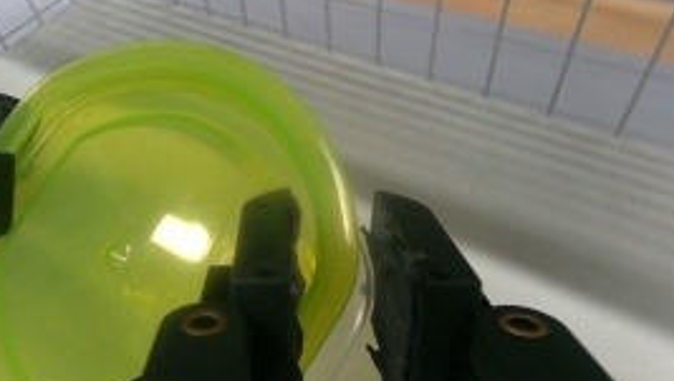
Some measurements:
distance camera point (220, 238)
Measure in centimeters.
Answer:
approx. 13.2cm
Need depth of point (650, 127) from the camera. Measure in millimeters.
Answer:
approx. 225mm
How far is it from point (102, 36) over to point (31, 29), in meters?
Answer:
approx. 0.054m
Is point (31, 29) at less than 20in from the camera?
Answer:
yes
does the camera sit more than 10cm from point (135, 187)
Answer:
yes
